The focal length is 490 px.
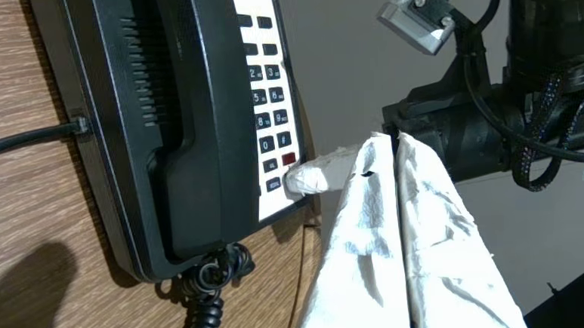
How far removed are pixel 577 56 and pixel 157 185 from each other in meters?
0.24

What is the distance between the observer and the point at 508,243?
2.672ft

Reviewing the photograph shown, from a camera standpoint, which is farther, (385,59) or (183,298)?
(385,59)

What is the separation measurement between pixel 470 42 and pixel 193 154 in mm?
186

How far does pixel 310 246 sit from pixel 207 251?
0.19 m

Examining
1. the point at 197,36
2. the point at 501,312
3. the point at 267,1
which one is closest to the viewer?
the point at 501,312

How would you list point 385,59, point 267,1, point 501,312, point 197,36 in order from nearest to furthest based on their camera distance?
point 501,312 → point 197,36 → point 267,1 → point 385,59

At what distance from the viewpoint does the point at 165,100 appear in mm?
262

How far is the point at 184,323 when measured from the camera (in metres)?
0.30

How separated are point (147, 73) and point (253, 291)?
192mm

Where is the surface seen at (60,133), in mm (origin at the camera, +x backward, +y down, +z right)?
(-251, -15, -111)

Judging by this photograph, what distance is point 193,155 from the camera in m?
0.24

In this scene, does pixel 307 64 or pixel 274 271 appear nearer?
pixel 274 271

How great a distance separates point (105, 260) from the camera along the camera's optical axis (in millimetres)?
274

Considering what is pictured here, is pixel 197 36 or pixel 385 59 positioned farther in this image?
pixel 385 59

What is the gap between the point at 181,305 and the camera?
0.30m

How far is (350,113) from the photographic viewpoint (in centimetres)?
89.9

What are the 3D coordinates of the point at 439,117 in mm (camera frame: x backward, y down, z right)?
(-308, -30, 95)

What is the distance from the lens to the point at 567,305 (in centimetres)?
37.9

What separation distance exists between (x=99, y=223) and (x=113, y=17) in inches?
4.24

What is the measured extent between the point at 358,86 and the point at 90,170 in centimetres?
67.2

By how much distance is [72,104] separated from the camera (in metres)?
0.25

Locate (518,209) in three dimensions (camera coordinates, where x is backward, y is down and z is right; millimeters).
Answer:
(-796, 77, 385)
